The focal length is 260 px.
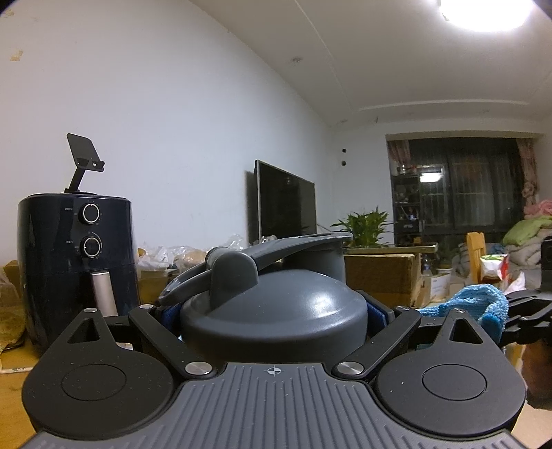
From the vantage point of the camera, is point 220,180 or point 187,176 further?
point 220,180

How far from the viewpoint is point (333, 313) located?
91 mm

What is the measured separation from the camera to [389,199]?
117.14 inches

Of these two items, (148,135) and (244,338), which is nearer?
(244,338)

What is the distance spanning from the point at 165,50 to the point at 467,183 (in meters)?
3.647

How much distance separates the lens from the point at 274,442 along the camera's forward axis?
38 mm

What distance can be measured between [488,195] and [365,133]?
1.983 m

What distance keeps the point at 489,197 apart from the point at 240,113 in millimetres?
3380

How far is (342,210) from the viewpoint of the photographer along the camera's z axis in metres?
3.176

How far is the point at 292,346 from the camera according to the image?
81 millimetres

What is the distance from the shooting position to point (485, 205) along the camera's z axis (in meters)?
2.624

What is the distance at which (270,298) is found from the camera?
9.3cm

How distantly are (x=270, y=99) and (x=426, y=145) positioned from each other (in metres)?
2.371

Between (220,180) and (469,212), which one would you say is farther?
(469,212)

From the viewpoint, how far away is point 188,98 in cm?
114.7

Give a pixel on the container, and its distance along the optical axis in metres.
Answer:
(272, 321), 0.086 metres

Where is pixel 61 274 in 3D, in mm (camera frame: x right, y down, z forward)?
(-350, 67, 311)

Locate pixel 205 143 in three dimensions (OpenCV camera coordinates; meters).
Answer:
(-0.365, -0.476, 1.271)
